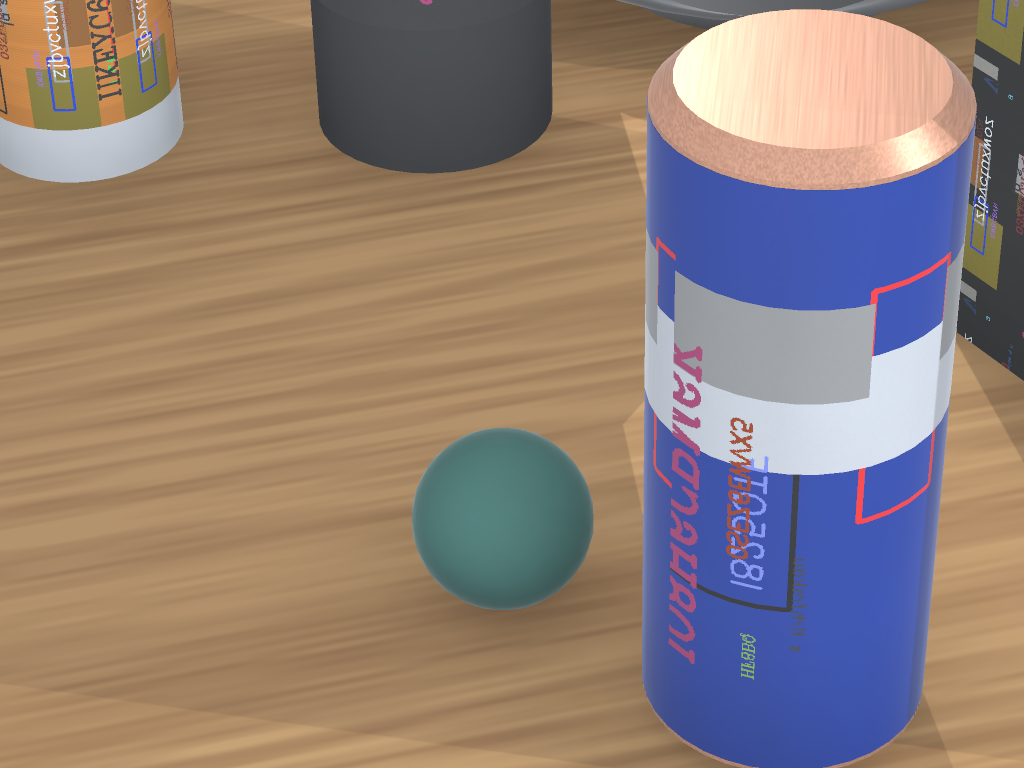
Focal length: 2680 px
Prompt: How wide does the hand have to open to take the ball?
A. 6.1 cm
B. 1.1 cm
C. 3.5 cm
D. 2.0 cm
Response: C. 3.5 cm

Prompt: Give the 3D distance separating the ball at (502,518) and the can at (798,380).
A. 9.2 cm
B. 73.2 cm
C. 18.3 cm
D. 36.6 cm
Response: A. 9.2 cm

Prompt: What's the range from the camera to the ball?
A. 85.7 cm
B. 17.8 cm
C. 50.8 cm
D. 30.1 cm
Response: C. 50.8 cm

